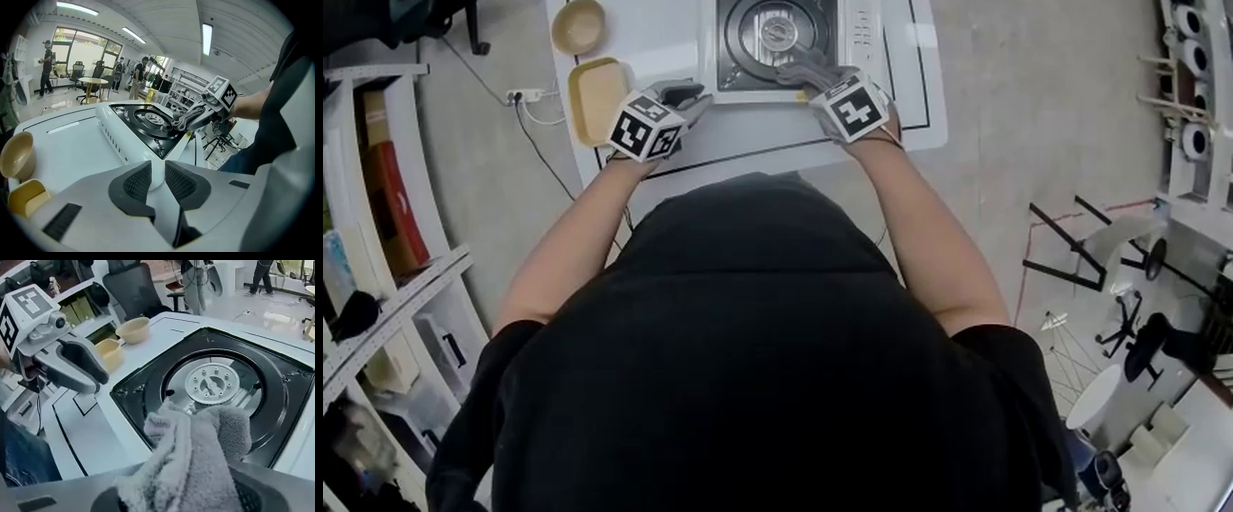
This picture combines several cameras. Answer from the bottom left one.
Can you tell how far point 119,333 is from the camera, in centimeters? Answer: The camera is 47.4 cm from point 119,333.
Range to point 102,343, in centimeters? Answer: I'd say 46.7 cm.
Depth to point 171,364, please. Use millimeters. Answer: The camera is 223 mm from point 171,364.
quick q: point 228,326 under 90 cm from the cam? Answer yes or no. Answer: Yes.
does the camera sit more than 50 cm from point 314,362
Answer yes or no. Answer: No.
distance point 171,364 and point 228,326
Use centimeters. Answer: About 32.0 cm, straight-line.
